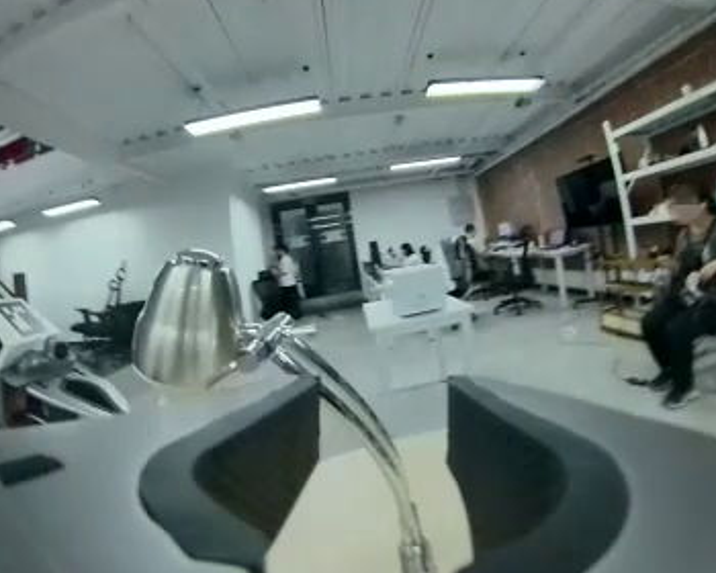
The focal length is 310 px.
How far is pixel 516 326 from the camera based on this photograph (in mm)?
3269

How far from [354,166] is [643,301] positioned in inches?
168.04

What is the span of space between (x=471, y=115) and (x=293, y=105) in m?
2.71

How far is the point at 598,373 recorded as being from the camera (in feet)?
6.20

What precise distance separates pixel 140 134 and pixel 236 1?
2215mm

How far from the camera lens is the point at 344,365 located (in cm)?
328.2

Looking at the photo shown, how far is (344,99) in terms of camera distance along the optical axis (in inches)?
115.13

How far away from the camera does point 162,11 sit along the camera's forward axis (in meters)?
1.29

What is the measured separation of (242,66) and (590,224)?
3.98 m

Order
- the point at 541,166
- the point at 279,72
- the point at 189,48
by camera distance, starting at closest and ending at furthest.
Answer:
the point at 189,48 < the point at 279,72 < the point at 541,166

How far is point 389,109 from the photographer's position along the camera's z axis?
117.26 inches

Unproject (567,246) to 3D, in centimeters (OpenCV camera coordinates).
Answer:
(271.1, -43.4, 348.9)

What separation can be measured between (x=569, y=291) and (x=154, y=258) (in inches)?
241.85

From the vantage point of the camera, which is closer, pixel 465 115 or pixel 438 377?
pixel 438 377

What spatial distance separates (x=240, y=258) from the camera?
444.6cm

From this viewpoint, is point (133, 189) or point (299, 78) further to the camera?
point (133, 189)

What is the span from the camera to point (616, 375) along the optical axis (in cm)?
177.3

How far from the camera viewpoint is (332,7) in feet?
5.12

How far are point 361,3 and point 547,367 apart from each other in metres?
3.06

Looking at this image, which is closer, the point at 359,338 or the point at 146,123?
the point at 146,123

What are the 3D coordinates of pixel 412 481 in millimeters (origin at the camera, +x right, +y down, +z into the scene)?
(92, 358, 530)

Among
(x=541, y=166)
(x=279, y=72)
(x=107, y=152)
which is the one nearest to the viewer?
(x=279, y=72)

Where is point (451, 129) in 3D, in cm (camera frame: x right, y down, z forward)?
(139.7, -231.9, 410.2)
